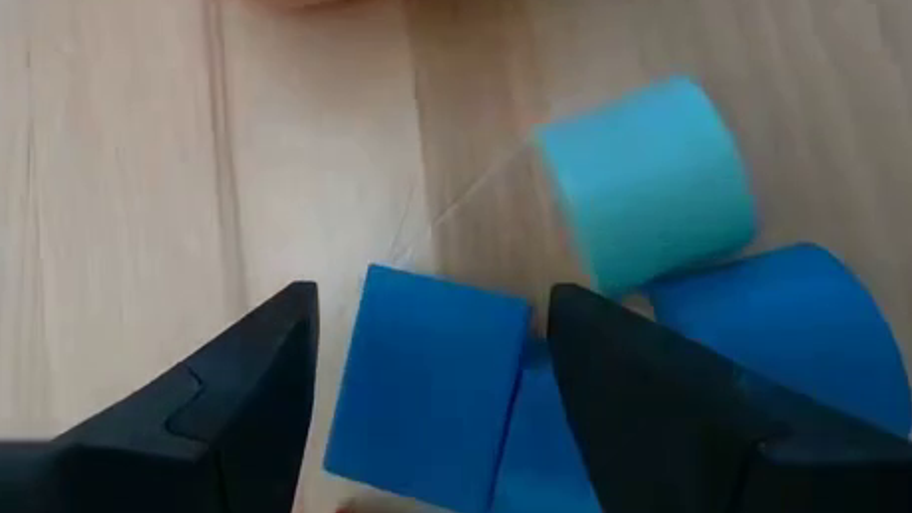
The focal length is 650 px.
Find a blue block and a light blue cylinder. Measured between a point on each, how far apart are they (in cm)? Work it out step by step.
Blue block: at (428, 382), depth ≈ 11.2 cm
Light blue cylinder: at (646, 187), depth ≈ 11.3 cm
Difference across the image ≈ 5.2 cm
Depth difference = 11.3 − 11.2 = 0.1 cm
Straight-line distance = √(difference across the image² + depth difference²) = √(5.2² + 0.1²) = 5.2 cm
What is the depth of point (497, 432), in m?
0.11
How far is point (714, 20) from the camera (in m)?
0.13
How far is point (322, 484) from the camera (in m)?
0.14
